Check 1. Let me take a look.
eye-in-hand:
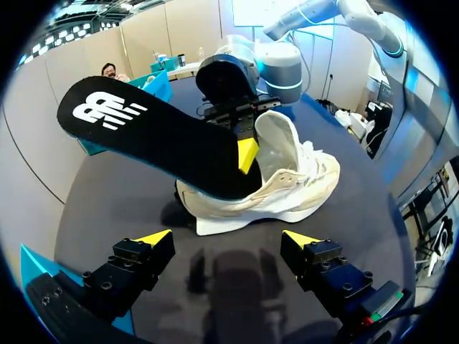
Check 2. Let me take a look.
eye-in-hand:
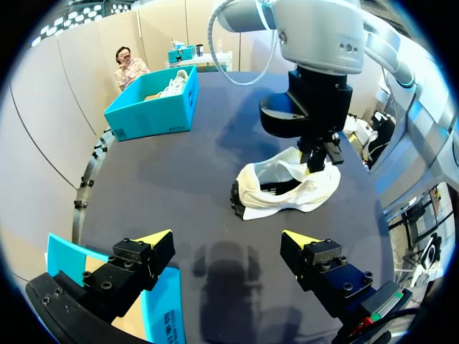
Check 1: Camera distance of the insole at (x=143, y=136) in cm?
9.5

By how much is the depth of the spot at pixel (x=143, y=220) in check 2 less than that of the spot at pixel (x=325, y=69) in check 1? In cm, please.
118.5

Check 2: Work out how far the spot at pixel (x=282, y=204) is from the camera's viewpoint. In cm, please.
28.5

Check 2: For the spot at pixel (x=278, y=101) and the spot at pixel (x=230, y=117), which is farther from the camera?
spot at pixel (x=230, y=117)

